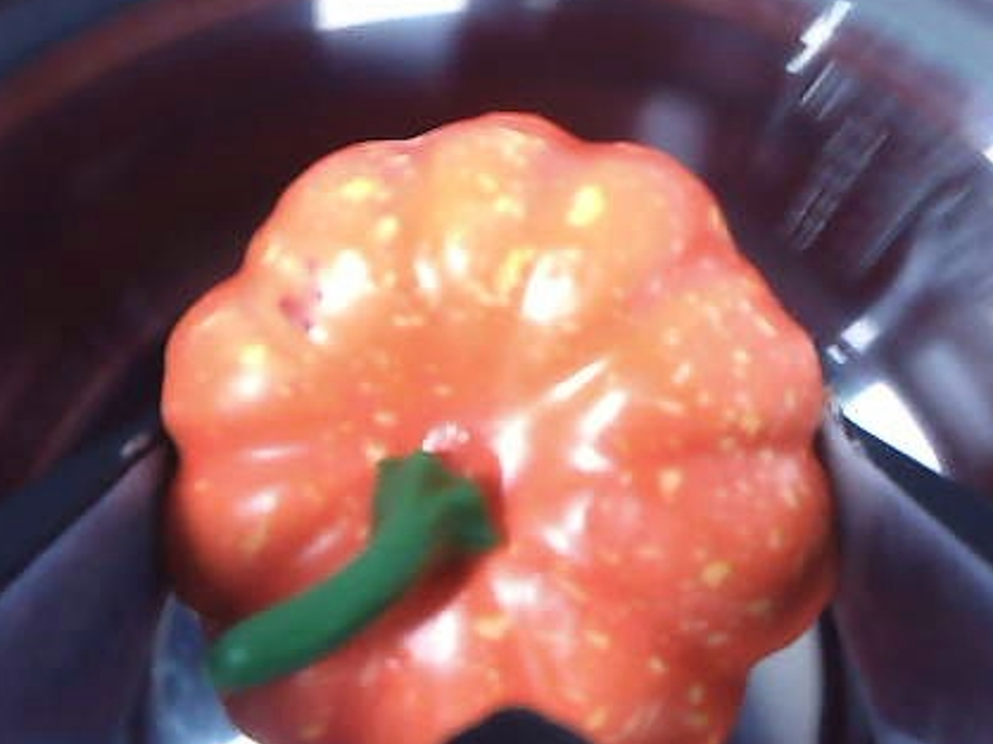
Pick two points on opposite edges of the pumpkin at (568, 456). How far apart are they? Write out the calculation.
Real size ≈ 7.1 cm
Edges: (176, 471), (812, 447)
Size in the image = √((812 - 176)² + (471 - 447)²) = 636 px
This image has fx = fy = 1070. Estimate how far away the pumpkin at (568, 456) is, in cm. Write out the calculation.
Depth = focal length · real size / size in the image = 1070 · 7.1 / 636 = 11.9 cm
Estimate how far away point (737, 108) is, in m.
0.192
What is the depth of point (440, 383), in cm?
11.8
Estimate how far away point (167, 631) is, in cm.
19.7
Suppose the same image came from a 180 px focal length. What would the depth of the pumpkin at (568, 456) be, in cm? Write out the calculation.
Depth = focal length · real size / size in the image = 180 · 7.1 / 636 = 2.0 cm
